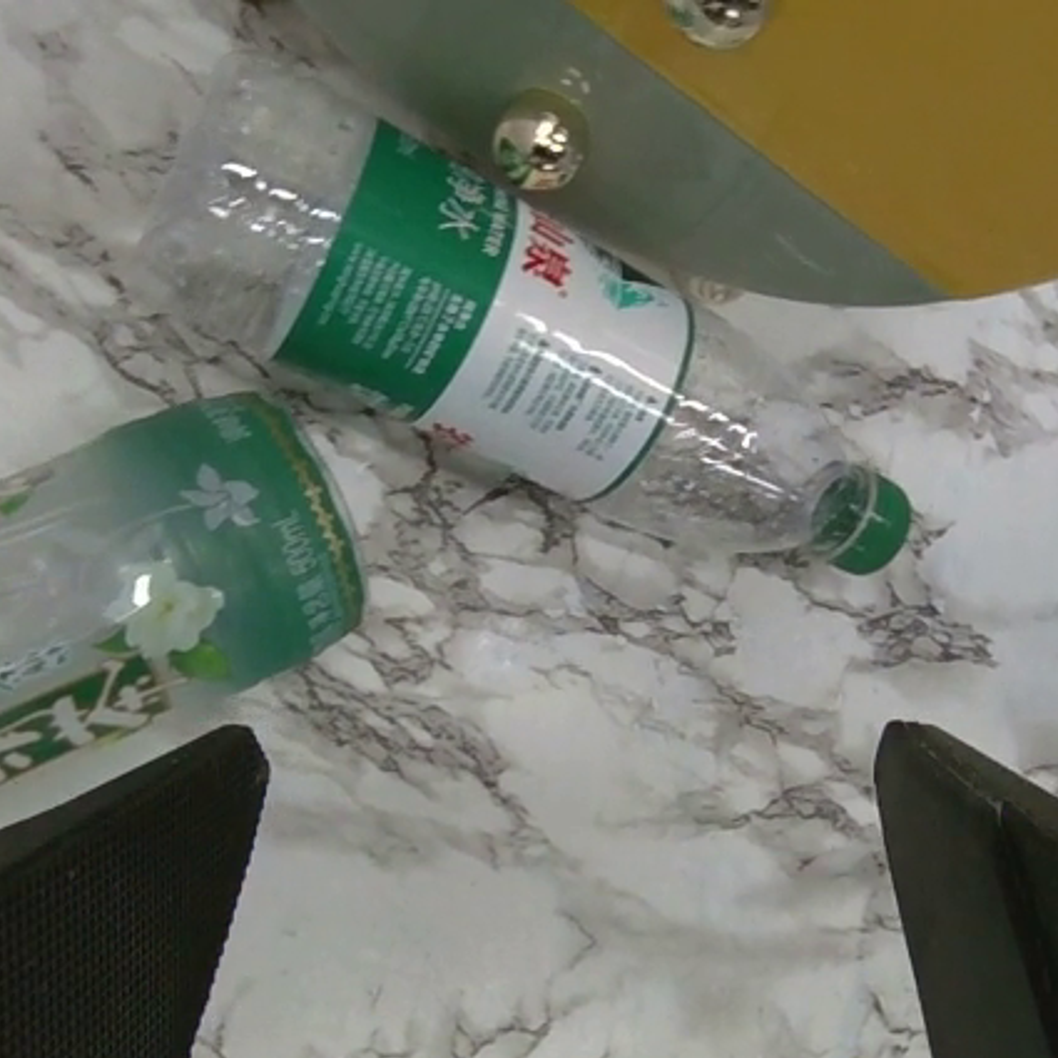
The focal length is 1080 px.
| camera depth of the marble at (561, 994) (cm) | 32.7 |
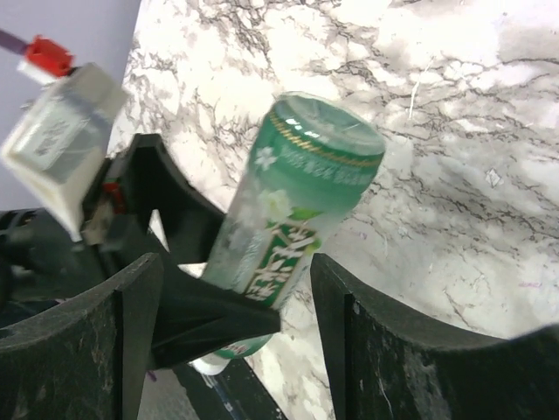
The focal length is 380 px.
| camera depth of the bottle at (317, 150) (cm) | 17.1 |
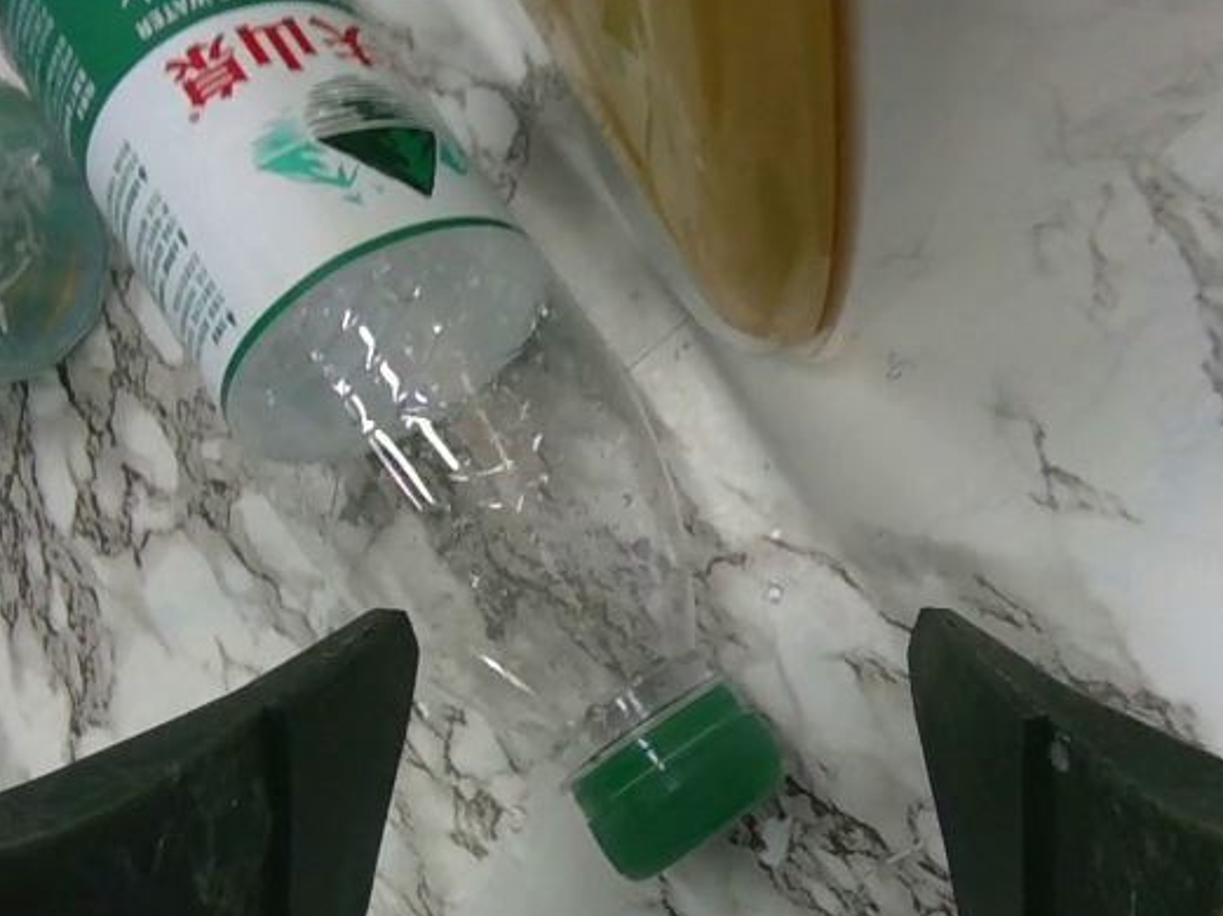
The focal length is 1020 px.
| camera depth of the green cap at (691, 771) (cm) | 15.0 |
